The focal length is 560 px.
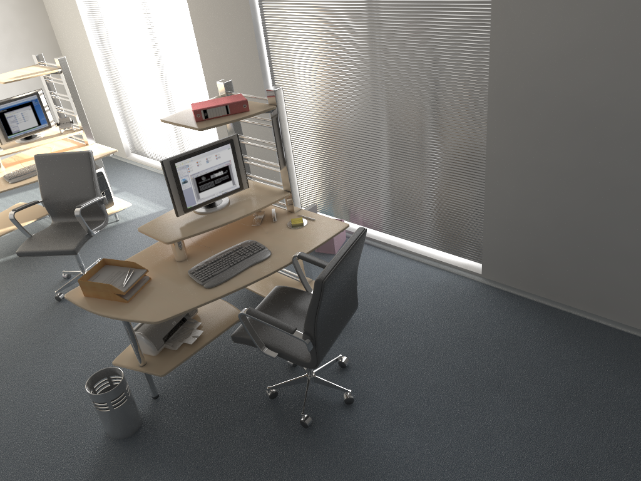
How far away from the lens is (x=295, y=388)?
3361 mm

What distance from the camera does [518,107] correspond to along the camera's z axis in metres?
3.24

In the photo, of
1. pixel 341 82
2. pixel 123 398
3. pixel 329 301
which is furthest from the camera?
pixel 341 82

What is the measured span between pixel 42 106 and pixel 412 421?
442 cm

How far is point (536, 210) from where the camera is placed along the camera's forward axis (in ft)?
11.4

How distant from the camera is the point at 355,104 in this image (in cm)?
415

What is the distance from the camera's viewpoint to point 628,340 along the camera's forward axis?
132 inches

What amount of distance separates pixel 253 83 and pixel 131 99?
2286 mm

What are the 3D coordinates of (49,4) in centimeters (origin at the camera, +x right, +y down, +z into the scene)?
(-314, -273, 642)

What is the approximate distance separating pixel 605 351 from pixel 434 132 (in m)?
1.74

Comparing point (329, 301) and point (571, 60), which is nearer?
point (329, 301)

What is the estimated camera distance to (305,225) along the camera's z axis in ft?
11.7

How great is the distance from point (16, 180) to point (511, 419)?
14.3 ft

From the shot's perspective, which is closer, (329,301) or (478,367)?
(329,301)

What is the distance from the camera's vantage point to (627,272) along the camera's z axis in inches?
129

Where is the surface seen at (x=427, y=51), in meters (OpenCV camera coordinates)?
(0.68, -1.21, 3.54)

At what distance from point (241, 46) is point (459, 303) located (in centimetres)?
269

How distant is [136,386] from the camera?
355 centimetres

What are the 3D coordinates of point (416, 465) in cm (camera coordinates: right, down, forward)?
(49, 114, 281)

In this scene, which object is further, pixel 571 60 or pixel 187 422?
pixel 187 422

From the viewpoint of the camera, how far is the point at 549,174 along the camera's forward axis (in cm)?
331

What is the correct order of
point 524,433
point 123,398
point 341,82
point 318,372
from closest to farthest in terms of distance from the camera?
point 524,433 < point 123,398 < point 318,372 < point 341,82

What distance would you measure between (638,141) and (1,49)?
6485 millimetres
